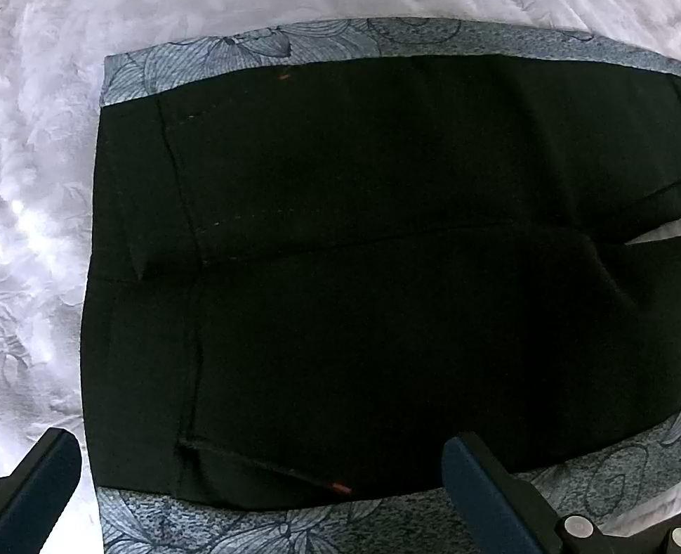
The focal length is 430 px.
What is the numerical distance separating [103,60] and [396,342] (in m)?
0.269

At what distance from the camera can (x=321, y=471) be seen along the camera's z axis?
0.545 ft

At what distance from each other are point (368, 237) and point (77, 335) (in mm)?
162

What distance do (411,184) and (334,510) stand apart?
16.3cm

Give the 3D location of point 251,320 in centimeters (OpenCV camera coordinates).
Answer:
(-3.9, 2.0, 18.8)

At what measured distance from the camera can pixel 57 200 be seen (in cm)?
21.5

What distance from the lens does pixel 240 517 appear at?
0.518 feet

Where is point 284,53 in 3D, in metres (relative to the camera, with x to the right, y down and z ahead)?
(-0.029, -0.142, 0.245)

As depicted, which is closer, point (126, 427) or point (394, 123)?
point (126, 427)

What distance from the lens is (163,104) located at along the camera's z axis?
9.19 inches

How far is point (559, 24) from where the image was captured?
11.12 inches

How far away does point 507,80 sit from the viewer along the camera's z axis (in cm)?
25.5

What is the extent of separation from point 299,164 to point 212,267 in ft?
0.238

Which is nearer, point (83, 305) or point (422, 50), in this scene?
point (83, 305)

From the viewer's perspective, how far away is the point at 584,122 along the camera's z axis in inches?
9.87

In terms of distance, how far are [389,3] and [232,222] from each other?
0.206 meters

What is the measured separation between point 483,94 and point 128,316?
24.6cm

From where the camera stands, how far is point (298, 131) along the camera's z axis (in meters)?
0.230

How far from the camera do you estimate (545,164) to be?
0.776 ft

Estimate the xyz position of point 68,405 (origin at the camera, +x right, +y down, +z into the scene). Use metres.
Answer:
(-0.140, 0.067, 0.184)

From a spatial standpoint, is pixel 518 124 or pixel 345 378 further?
pixel 518 124
